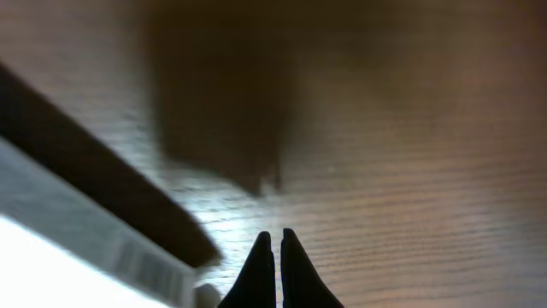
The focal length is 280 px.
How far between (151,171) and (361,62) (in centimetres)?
8.3

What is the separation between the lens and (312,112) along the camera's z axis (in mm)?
101

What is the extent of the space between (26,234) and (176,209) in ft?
0.145

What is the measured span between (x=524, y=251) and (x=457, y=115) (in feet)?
0.338

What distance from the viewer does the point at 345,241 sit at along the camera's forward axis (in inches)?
4.97

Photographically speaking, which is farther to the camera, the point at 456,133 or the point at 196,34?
the point at 456,133

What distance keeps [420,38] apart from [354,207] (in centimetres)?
7.0

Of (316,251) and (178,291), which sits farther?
(316,251)

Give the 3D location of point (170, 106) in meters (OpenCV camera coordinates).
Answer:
(-0.033, -0.015, 0.091)

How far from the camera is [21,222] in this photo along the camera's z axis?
69 millimetres

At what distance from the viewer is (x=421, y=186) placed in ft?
0.403

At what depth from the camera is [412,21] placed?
95 millimetres

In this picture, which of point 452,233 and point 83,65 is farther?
point 452,233

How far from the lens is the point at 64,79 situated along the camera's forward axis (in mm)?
83

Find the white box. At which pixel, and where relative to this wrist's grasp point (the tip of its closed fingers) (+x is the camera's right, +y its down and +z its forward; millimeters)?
(77, 256), offset (-51, -7, -22)

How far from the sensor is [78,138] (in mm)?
90

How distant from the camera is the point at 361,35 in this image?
0.309 ft

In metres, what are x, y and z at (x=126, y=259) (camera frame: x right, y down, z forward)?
(-0.044, 0.033, 0.084)
